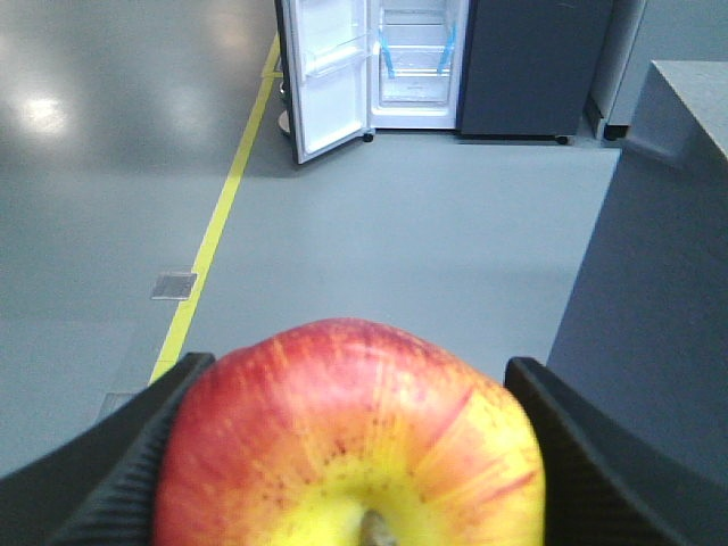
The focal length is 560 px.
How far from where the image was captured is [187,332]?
160.3 cm

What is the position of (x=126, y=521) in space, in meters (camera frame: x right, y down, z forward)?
(-0.032, 0.036, 0.075)

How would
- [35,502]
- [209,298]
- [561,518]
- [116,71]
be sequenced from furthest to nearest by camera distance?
[116,71] → [209,298] → [561,518] → [35,502]

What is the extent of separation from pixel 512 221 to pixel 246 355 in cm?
193.8

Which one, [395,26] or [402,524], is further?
[395,26]

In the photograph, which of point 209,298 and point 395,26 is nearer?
point 209,298

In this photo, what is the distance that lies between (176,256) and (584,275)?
4.243 ft

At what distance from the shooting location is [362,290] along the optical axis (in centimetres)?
171.4

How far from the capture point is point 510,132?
2306 millimetres

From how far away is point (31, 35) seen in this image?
323.9 centimetres

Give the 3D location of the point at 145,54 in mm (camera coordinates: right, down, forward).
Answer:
(-1178, -1076, 3045)

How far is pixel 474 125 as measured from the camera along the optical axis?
7.502 ft

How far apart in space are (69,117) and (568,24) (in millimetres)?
2120

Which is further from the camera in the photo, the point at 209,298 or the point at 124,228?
the point at 124,228

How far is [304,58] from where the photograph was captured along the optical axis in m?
1.883

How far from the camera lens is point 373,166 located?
2.212 meters

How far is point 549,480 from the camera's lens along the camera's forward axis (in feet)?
0.302

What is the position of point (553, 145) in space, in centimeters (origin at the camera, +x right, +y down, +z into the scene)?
(78.2, -44.6, 231.9)

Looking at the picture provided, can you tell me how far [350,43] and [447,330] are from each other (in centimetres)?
108.9

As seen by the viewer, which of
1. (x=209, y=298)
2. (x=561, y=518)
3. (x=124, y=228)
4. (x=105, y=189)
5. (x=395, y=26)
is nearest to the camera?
(x=561, y=518)

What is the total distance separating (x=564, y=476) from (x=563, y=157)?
233.2 centimetres

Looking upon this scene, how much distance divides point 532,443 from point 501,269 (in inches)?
68.41

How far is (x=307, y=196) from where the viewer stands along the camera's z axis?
6.803ft
